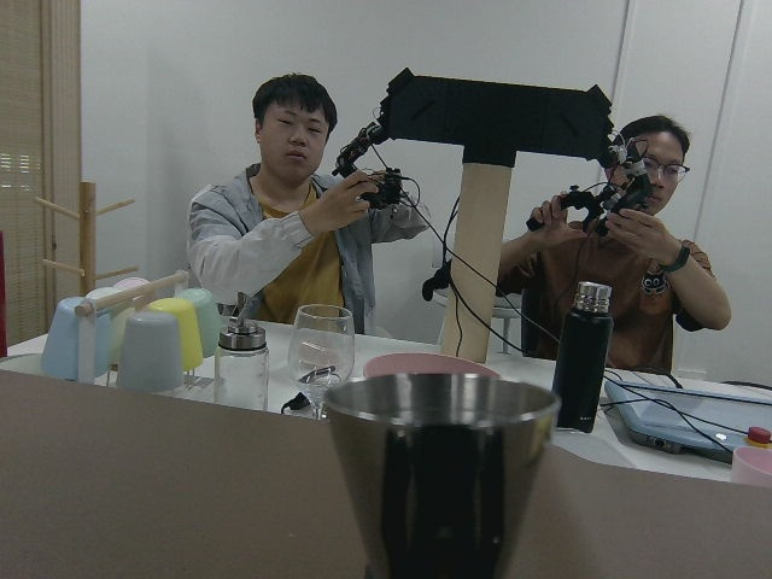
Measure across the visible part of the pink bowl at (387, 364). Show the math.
Physical size ≈ 17.3 cm
Opposite edges: (364, 365), (480, 365)
Apparent size = 480 - 364 = 116 px
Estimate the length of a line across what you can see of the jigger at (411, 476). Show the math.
Physical size ≈ 8.0 cm
Opposite edges: (345, 476), (533, 476)
Apparent size = 533 - 345 = 188 px
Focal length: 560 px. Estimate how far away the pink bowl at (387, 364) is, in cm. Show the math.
Distance from the camera = focal length * physical size / apparent size = 560 * 17.3 / 116 = 83.5 cm
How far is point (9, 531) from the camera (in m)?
0.35
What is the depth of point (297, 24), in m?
2.28
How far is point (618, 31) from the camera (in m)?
2.21
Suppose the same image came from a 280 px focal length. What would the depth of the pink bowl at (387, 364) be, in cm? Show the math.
Distance from the camera = focal length * physical size / apparent size = 280 * 17.3 / 116 = 41.8 cm
